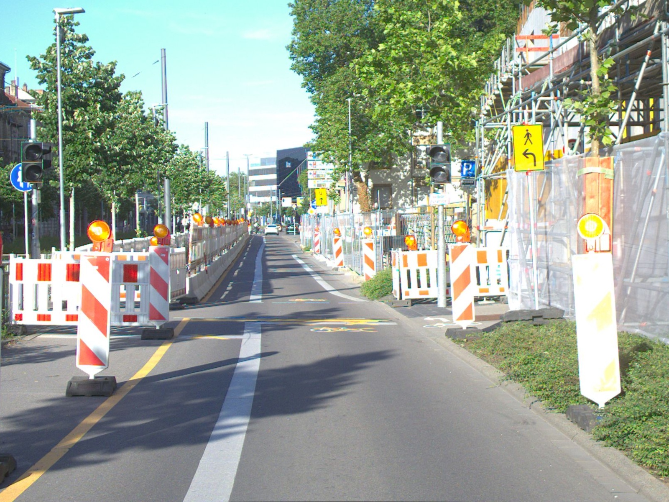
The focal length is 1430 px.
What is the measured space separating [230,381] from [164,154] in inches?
1547

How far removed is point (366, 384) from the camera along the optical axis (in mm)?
13963

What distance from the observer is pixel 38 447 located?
9899 mm

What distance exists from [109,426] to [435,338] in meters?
9.29

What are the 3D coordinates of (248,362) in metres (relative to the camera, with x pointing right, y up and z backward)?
(-0.98, -1.25, -16.26)

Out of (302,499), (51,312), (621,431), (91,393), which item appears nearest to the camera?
(302,499)

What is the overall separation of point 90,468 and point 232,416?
2.58 meters

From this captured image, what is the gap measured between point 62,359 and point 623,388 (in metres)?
7.81

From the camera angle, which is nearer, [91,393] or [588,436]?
[588,436]

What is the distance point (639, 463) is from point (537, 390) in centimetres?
369

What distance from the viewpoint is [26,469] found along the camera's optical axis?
8.95 meters

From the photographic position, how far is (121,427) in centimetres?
1097

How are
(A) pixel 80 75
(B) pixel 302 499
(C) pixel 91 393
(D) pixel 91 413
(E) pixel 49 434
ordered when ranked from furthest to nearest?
1. (A) pixel 80 75
2. (C) pixel 91 393
3. (D) pixel 91 413
4. (E) pixel 49 434
5. (B) pixel 302 499

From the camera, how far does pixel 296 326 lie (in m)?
22.0

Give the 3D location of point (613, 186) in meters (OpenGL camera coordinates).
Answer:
(3.09, 0.70, -15.83)

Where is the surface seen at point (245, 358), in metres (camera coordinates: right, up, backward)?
(-1.04, -1.24, -16.69)

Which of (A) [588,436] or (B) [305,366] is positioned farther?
(B) [305,366]

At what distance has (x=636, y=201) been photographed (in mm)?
15551

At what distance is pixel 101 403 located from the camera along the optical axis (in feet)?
41.4

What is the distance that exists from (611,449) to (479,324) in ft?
38.3

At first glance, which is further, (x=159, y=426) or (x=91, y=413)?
(x=91, y=413)

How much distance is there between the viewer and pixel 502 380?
1440cm

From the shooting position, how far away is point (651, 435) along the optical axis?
9.26m
